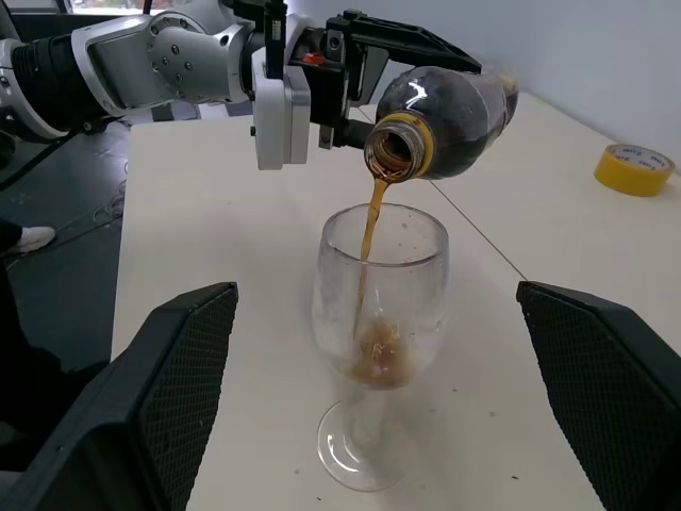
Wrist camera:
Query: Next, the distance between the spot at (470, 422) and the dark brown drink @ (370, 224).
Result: 196 millimeters
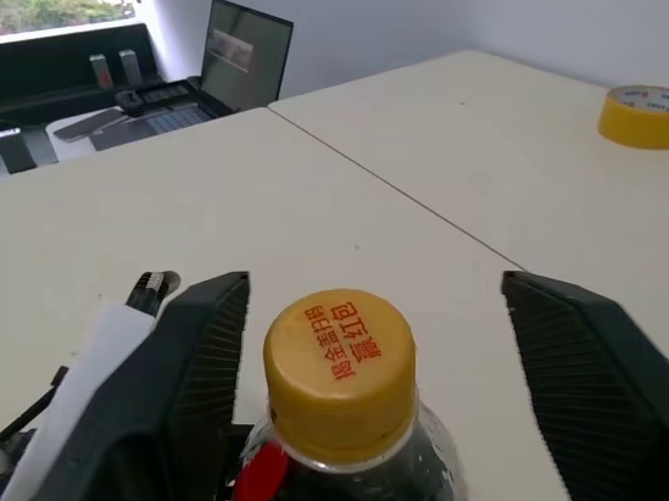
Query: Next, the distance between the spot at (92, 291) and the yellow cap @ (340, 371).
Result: 321 millimeters
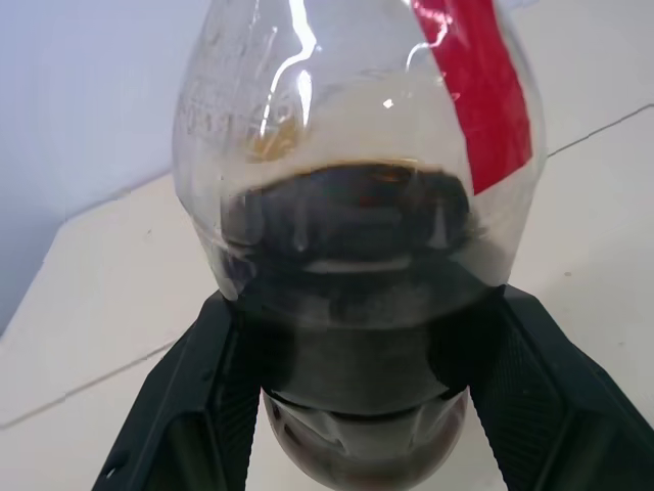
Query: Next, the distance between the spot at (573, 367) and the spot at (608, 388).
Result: 6 millimeters
